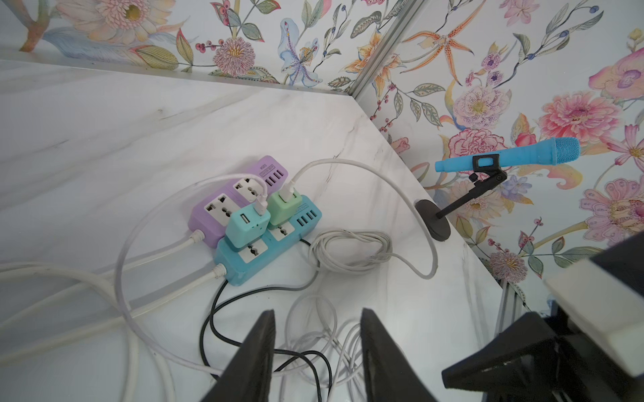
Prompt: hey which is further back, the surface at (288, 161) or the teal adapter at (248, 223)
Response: surface at (288, 161)

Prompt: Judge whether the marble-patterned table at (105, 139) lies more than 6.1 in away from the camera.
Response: yes

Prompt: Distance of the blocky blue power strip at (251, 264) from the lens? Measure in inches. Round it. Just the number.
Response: 10

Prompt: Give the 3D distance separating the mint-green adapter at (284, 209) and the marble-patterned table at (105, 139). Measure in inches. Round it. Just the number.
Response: 9

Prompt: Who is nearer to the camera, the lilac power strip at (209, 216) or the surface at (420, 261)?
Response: lilac power strip at (209, 216)

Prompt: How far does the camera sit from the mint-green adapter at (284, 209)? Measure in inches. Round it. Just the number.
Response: 11

